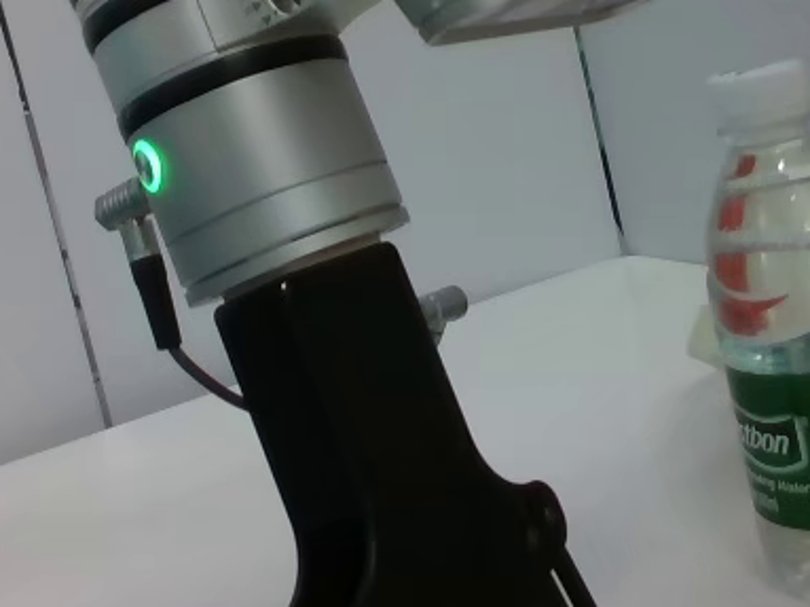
- Teleop here, how wide is the cap so I can set the jaws (m)?
- 0.018 m.
- How big is the cap along its longest side (m)?
- 0.030 m.
